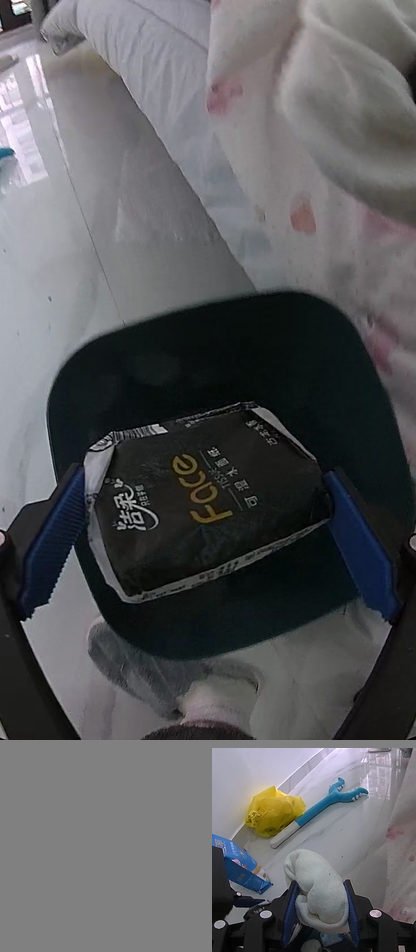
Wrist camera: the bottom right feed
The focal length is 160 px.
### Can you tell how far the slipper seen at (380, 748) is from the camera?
I'd say 122.0 centimetres.

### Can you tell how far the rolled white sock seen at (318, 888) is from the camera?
I'd say 9.7 centimetres.

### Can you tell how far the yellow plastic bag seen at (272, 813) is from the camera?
I'd say 79.4 centimetres.

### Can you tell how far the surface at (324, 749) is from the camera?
I'd say 136.0 centimetres.

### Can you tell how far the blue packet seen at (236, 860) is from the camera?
I'd say 54.5 centimetres.

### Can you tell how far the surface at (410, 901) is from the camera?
I'd say 15.2 centimetres.

